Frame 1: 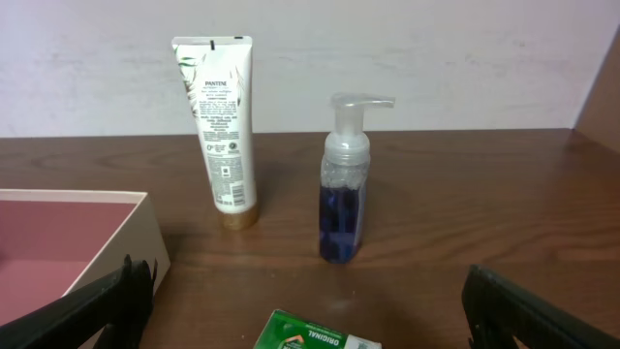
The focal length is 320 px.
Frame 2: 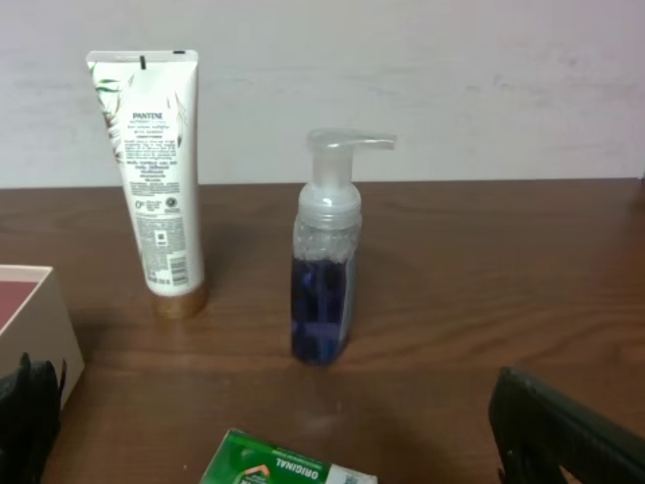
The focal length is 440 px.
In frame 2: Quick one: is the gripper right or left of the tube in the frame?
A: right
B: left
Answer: A
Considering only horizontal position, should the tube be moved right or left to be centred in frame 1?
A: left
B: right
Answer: B
